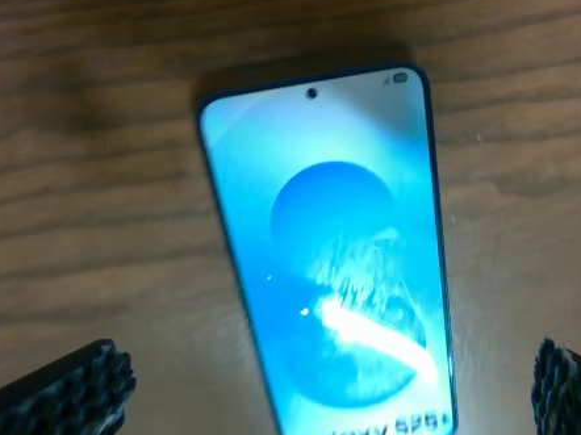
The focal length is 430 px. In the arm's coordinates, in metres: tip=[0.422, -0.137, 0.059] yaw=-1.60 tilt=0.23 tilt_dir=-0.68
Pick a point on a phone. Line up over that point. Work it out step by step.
Phone: at (320, 142)
Going straight down, the gripper lands at: (310, 271)
Offset right in the picture: about 0.004 m
Offset up in the picture: about 0.045 m
Picture right, in the arm's axes = (cos(yaw), sin(yaw)) = (cos(-1.60), sin(-1.60)) = (-0.029, -1.000)
Picture up, in the arm's axes = (-sin(yaw), cos(yaw)) = (1.000, -0.029)
Move = offset right * picture right + offset up * picture up = 0.004 * (-0.029, -1.000) + 0.045 * (1.000, -0.029) = (0.045, -0.005) m
Target = tip + move = (0.422, -0.137) + (0.045, -0.005) = (0.467, -0.142) m
Length of the move = sqrt(0.045^2 + (-0.005)^2) = 0.045 m
Lined up before moving (within 0.02 m)? 0.045 >= 0.02, so no
